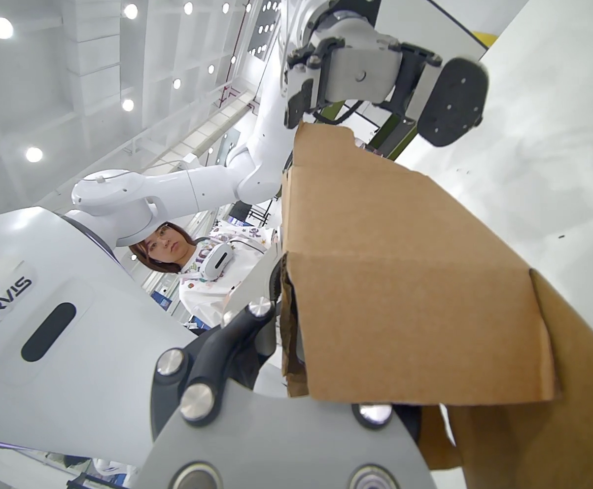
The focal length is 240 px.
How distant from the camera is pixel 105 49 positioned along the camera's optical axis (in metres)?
3.492

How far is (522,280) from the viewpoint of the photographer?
0.066 meters

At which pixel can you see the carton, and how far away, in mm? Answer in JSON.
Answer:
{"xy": [407, 295], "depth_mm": 67}

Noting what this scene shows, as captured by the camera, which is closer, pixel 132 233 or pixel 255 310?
pixel 255 310

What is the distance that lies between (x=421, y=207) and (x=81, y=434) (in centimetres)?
43.3

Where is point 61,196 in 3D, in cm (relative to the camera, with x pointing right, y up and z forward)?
(-403.3, 81.3, 379.5)

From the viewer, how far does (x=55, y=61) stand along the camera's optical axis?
313.3cm

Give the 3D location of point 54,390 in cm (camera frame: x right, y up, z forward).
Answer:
(-27.0, -16.4, 24.1)

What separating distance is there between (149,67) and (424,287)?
5.926 metres

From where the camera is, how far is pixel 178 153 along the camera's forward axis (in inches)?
211.31

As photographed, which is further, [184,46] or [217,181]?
[184,46]

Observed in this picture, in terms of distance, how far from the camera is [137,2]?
131.60 inches

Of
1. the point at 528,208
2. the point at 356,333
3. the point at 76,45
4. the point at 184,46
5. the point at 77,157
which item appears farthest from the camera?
the point at 184,46

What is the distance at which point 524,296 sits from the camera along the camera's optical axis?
64 mm

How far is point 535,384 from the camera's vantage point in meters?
0.054

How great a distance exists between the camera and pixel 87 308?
0.283 m

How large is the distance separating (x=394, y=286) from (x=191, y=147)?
6417mm

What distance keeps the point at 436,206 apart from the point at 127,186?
50.2cm
